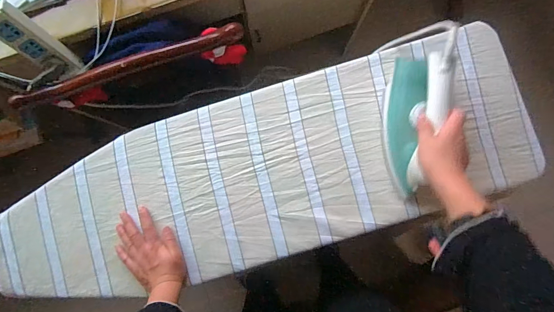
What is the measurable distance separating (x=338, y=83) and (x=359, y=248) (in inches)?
19.79

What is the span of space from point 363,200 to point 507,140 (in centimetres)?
27.8

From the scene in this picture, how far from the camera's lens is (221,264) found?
23.32 inches

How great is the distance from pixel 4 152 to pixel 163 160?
59.9cm

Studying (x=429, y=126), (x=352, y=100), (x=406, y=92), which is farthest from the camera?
(x=352, y=100)

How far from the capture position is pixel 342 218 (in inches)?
23.15

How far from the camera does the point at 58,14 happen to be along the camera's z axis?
61.4 centimetres

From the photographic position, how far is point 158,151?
0.61 meters

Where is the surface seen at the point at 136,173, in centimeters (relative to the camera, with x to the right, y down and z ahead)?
(-26.5, 3.4, 60.9)

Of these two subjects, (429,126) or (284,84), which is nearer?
(429,126)

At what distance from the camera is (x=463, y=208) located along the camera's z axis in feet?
1.30

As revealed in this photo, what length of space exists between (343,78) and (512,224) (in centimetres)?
35.0

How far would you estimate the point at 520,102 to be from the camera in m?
0.59

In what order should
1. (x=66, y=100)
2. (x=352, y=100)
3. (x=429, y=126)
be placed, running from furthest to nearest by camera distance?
1. (x=66, y=100)
2. (x=352, y=100)
3. (x=429, y=126)

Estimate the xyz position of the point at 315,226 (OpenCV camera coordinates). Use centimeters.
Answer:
(7.0, 13.0, 59.7)

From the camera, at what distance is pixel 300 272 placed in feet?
3.05

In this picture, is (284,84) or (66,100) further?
(66,100)

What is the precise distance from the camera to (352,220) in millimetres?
586

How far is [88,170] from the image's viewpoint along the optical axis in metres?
0.61

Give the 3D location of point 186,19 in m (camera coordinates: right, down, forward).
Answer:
(-0.178, -0.269, 0.639)

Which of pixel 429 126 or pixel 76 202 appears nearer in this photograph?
pixel 429 126

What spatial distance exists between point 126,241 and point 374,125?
1.635 ft

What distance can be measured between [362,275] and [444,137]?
21.69 inches
